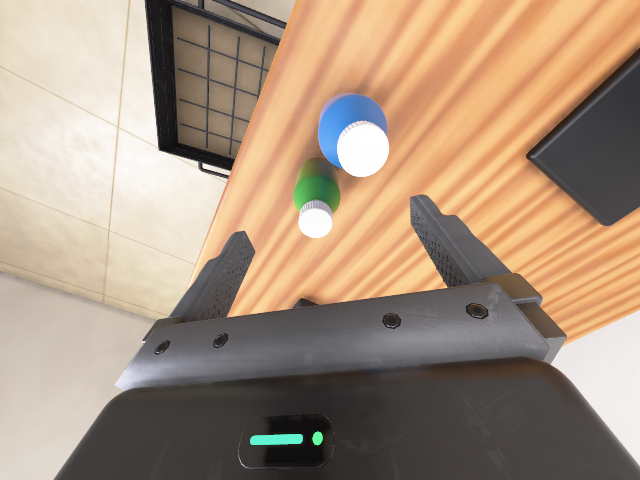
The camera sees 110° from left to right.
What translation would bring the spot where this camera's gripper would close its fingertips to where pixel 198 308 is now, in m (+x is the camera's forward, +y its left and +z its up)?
(-0.051, 0.059, -0.040)

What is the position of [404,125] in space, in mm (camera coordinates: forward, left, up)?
(250, -94, 127)

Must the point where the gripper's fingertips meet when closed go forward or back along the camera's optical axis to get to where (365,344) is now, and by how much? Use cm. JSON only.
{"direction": "back", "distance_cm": 9.8}

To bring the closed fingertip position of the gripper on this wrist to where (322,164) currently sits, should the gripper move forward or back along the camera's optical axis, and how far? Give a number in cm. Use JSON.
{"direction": "forward", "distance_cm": 8.9}

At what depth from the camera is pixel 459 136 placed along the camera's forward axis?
0.26 metres

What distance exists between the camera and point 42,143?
1000mm

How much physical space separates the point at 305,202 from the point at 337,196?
3.9cm

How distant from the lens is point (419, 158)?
0.27 meters

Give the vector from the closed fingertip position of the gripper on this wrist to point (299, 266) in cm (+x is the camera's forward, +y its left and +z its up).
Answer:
(21.1, 3.7, -5.2)

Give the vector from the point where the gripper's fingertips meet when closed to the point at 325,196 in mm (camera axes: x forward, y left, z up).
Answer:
(47, -1, 30)

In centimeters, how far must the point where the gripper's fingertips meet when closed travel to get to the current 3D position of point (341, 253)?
20.0

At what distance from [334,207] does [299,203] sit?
33 mm

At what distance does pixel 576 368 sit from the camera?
3.116 feet

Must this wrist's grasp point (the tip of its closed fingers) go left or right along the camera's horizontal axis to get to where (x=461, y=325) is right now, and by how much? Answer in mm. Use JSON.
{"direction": "right", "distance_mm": 30}

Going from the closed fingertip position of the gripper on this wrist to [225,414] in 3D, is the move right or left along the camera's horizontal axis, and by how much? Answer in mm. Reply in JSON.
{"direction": "left", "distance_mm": 25}

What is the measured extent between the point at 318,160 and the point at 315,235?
0.355 feet

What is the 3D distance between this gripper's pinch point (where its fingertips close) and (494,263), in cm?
9.5

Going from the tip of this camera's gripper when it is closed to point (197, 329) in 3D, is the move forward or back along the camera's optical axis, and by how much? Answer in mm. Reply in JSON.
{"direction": "back", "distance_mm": 80}

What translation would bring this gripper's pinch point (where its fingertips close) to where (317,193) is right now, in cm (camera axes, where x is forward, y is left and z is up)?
(4.6, 0.6, 3.2)

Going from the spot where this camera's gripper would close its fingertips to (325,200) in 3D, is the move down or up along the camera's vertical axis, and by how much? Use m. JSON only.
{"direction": "up", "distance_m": 0.026}
